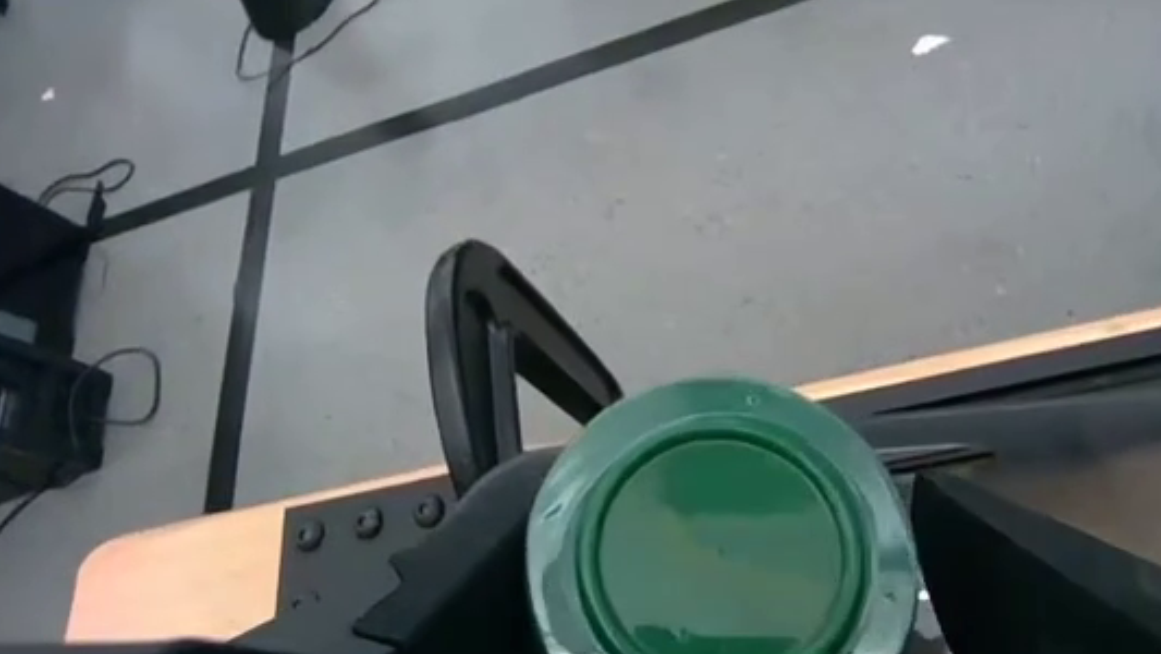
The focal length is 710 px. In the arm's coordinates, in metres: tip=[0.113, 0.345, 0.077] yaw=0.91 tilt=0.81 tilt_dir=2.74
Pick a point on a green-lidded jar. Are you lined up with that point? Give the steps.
Green-lidded jar: at (722, 546)
Where the gripper would land if it went straight down: (733, 511)
Gap right in the picture ~ 0.004 m
Gap up in the picture ~ -0.011 m
Picture right, in the arm's axes = (cos(yaw), sin(yaw)) = (cos(0.91), sin(0.91)) = (0.614, 0.790)
Picture up, in the arm's axes = (-sin(yaw), cos(yaw)) = (-0.790, 0.614)
Move = gap right * picture right + gap up * picture up = 0.004 * (0.614, 0.790) + (-0.011) * (-0.790, 0.614) = (0.011, -0.004) m
Target = tip + move = (0.113, 0.345) + (0.011, -0.004) = (0.124, 0.341) m
Length of the move = sqrt(0.011**2 + (-0.004)**2) = 0.012 m
Lined up (within 0.02 m)? 0.012 < 0.02, so yes
